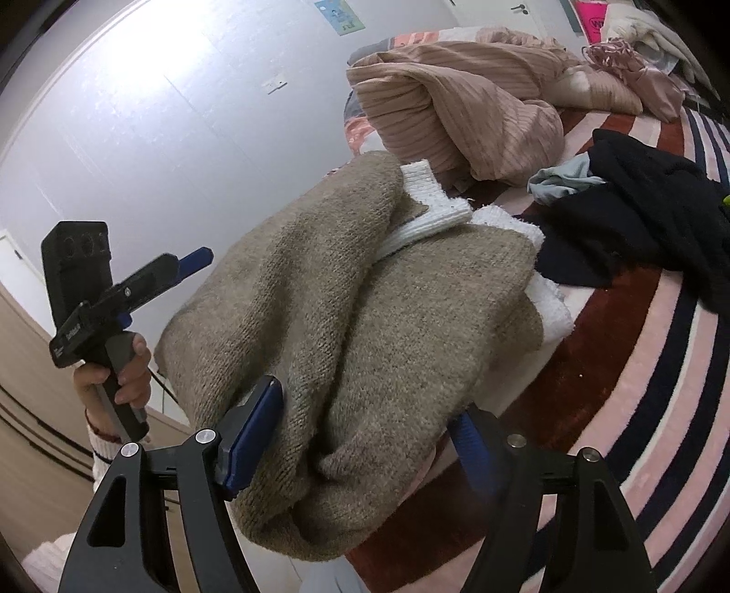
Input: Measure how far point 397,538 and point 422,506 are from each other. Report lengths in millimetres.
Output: 39 millimetres.
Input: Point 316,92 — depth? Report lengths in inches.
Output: 61.6 inches.
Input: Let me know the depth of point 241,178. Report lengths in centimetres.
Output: 162.6 centimetres.
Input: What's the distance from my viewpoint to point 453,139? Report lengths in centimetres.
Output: 31.9 centimetres.
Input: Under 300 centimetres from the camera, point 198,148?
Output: Yes.
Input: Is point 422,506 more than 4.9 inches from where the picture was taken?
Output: Yes.
